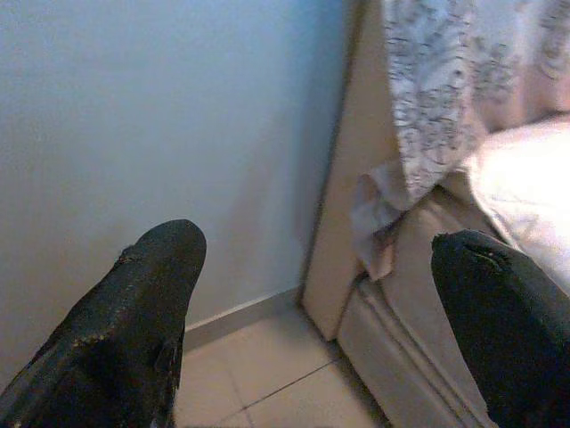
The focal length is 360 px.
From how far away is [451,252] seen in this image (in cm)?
9.2

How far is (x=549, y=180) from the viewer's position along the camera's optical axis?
51.7 centimetres

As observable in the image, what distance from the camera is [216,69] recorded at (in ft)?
1.565

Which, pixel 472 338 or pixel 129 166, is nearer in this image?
pixel 472 338

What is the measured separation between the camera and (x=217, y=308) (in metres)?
0.833

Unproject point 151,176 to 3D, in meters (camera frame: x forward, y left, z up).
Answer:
(0.544, 0.205, 0.058)

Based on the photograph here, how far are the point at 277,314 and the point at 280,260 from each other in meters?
0.215

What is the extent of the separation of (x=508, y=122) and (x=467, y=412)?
486 mm

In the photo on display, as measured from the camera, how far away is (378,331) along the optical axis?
77.2 cm

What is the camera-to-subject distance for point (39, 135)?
0.444 meters

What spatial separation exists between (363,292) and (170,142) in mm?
509

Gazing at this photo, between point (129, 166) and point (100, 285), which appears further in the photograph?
point (129, 166)

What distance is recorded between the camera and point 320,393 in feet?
2.816

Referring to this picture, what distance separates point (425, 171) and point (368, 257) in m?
0.198

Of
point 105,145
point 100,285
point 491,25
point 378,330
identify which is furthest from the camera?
point 378,330

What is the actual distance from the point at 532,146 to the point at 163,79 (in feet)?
1.733

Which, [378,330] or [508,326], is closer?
[508,326]

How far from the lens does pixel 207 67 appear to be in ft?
1.543

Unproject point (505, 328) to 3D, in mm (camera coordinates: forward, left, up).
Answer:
(72, -42, -22)

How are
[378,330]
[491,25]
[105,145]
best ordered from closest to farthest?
[491,25]
[105,145]
[378,330]

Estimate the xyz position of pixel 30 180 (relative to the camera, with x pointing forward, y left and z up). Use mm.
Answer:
(476, 340, 47)

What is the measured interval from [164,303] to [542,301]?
0.236 feet

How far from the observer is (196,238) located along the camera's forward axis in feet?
0.320
